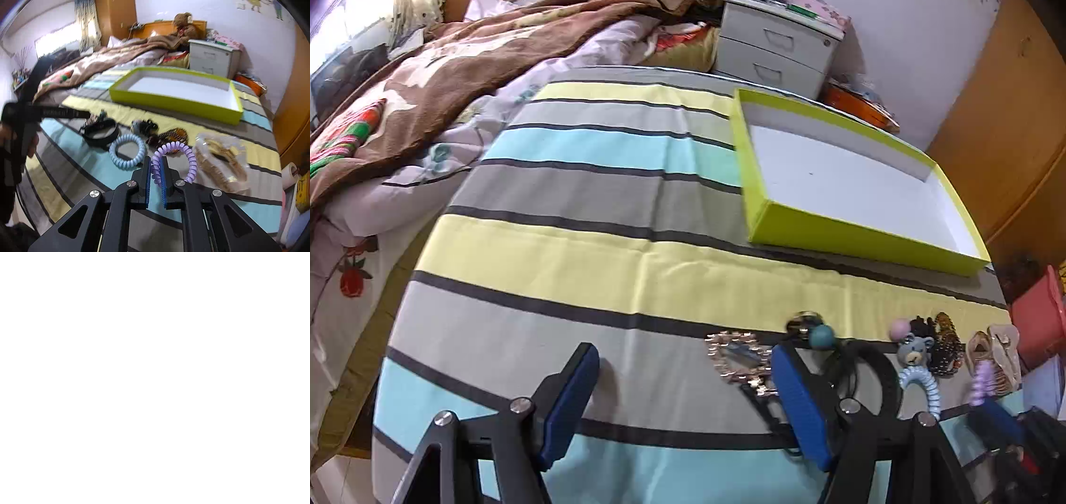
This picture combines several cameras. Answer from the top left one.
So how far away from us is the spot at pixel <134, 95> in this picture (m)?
0.224 m

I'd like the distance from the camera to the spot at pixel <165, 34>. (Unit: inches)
51.5 in

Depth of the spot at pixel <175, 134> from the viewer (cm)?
17.4 cm

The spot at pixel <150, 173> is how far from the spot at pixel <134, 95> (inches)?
6.7 in

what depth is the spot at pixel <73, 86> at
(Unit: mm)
522 mm

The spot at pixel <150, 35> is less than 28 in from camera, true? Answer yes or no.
no

